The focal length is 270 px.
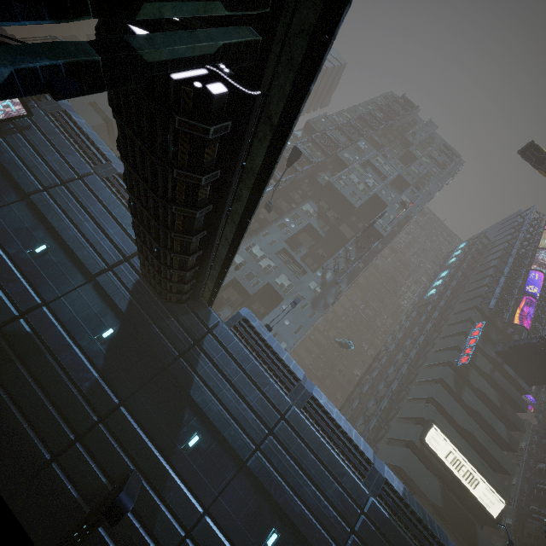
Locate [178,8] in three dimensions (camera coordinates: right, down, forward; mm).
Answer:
(-1271, -3572, 3682)

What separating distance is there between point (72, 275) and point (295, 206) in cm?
3180

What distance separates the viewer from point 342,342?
39188 mm

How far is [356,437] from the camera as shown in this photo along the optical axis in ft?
52.5

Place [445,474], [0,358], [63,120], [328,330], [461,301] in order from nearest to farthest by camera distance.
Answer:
[0,358] → [63,120] → [445,474] → [461,301] → [328,330]

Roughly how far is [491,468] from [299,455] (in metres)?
33.2

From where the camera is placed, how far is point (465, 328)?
125ft

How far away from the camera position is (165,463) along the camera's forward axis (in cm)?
1199

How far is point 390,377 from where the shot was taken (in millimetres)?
42469

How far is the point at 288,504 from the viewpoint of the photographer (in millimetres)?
12836

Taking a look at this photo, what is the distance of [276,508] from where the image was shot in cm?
1279

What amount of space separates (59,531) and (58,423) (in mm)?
3741

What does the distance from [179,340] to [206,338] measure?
1353 millimetres

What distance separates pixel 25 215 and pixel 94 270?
190 inches

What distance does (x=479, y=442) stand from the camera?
103 feet

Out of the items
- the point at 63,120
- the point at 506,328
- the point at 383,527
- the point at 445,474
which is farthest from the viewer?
the point at 506,328

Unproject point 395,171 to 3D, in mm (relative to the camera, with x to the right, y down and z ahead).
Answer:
(21777, -18135, 48562)

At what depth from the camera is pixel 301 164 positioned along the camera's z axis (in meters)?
43.2

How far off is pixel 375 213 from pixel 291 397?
3856cm

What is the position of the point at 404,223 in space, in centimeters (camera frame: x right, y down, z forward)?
(2316, -862, 4797)

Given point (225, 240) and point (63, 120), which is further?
point (63, 120)

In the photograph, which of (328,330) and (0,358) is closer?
(0,358)
